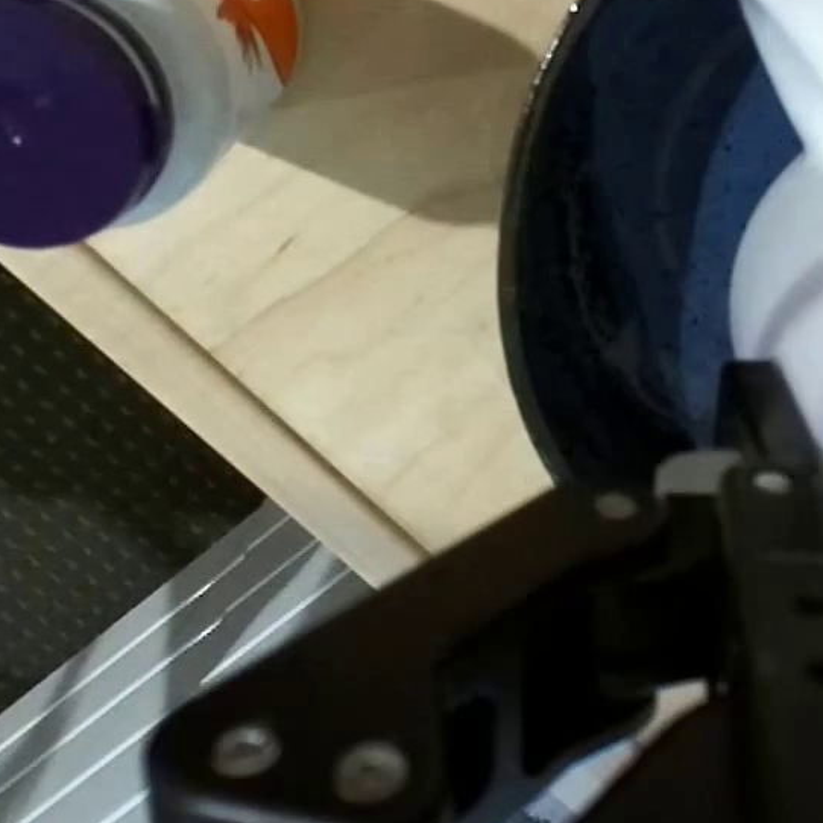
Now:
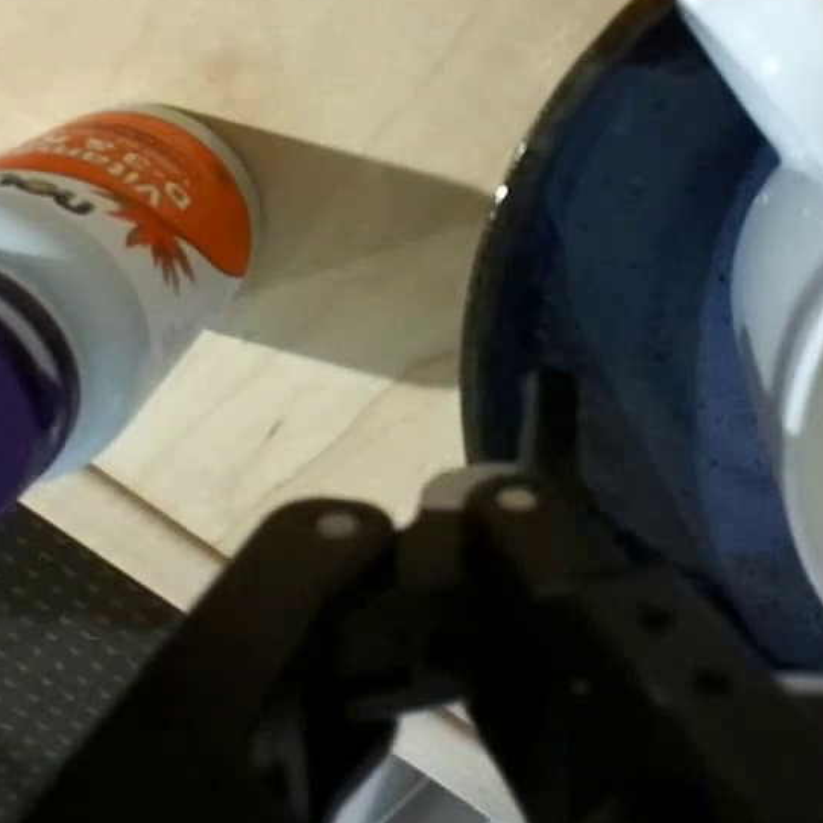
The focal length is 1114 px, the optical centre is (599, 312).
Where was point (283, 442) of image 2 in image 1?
[292, 258]
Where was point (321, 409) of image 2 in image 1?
[333, 230]
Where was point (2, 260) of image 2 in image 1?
[117, 2]
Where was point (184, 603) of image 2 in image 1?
[174, 403]
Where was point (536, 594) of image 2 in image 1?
on the gripper
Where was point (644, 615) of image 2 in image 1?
on the gripper
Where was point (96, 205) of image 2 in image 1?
out of view
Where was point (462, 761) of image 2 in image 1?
hidden
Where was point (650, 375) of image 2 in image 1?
[651, 230]
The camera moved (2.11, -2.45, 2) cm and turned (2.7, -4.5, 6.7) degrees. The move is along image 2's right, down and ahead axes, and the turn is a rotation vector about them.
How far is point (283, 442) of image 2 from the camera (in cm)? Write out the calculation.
Match in image 1: (292, 258)
Lens distortion: small
With the camera's turn undone = (292, 258) rotated by (-2.7, 4.5, -6.7) degrees = (383, 341)
Disparity in y = 341 − 442 = -101 px
Pixels from centre = 341 − 312 = 29 px
Depth = (focal length × move down − pixels from centre × move ahead) ÷ disparity = (1114 × (-2.45) − 29 × 2) ÷ (-101) = (-2729.3 − 58) ÷ (-101) = -2787.3 ÷ (-101) = 27.6 cm
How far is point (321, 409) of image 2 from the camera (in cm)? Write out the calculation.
Match in image 1: (333, 230)
Lens distortion: small
With the camera's turn undone = (333, 230) rotated by (-2.7, 4.5, -6.7) degrees = (420, 309)
Disparity in y = 309 − 409 = -100 px
Pixels from centre = 309 − 312 = -3 px
Depth = (focal length × move down − pixels from centre × move ahead) ÷ disparity = (1114 × (-2.45) − (-3) × 2) ÷ (-100) = (-2729.3 − (-6)) ÷ (-100) = -2723.3 ÷ (-100) = 27.2 cm
